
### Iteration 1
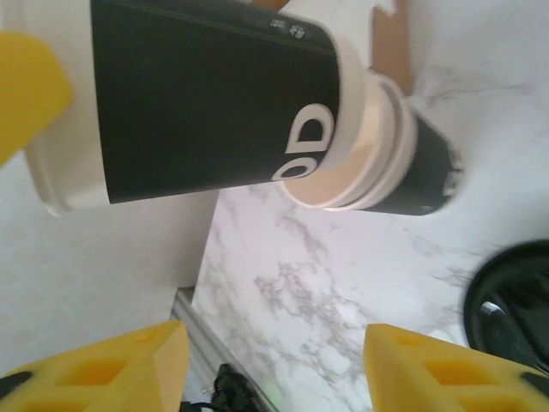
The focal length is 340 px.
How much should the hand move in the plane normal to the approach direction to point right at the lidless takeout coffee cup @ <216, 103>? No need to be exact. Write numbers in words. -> Two centimetres left, six centimetres up.

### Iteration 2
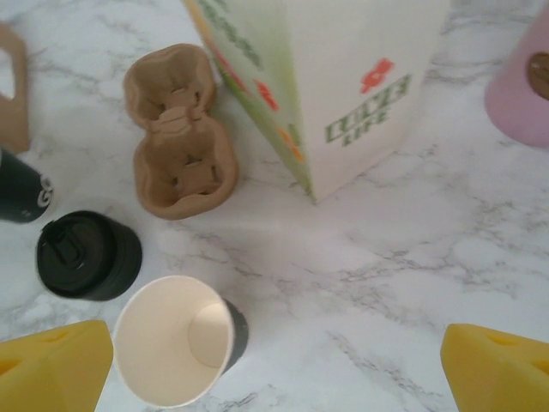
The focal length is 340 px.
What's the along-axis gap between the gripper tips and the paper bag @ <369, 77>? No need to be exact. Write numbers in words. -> Sixteen centimetres.

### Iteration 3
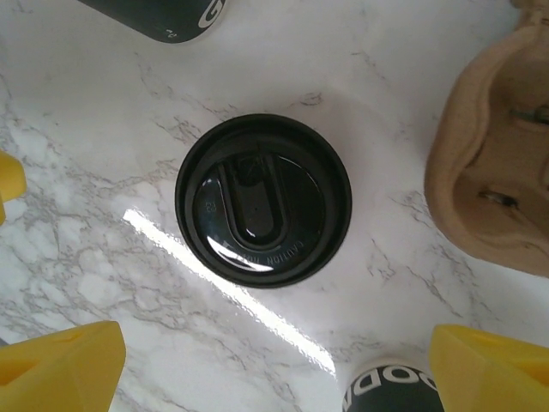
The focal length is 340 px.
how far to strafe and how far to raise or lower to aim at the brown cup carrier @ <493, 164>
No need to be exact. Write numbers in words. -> Twelve centimetres right, two centimetres up.

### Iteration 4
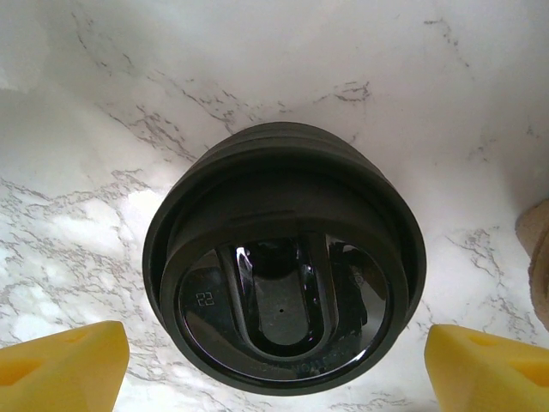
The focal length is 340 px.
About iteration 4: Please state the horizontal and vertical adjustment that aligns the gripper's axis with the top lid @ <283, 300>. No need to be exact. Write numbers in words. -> Zero centimetres right, one centimetre up.
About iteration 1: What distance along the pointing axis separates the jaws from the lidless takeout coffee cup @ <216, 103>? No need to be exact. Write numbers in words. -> Four centimetres.
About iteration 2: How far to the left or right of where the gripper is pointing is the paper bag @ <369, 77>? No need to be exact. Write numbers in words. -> Six centimetres right.
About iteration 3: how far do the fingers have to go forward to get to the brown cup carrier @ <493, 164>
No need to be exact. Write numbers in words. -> Eleven centimetres.
